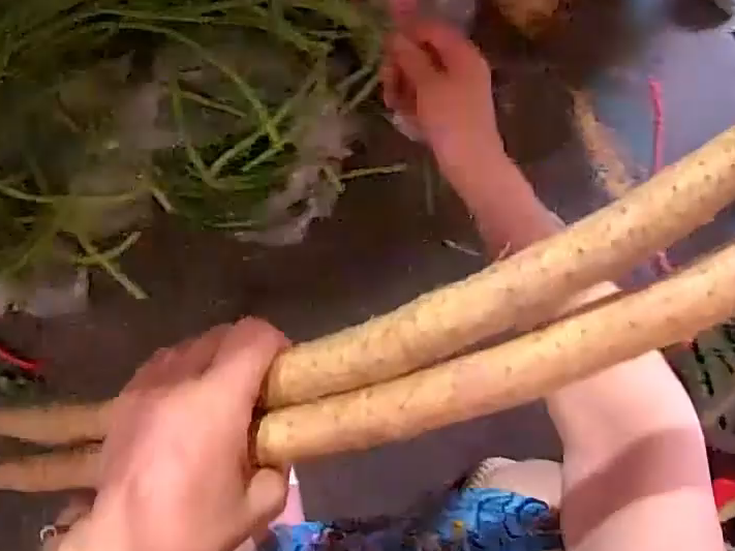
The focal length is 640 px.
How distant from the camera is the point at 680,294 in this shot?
214 mm

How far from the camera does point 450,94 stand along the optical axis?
18.10 inches

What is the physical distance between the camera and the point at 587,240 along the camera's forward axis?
0.215 meters

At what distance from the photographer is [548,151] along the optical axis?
87.6 cm

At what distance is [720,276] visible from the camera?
21.0 centimetres

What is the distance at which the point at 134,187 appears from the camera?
648mm

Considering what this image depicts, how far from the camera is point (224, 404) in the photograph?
0.249m
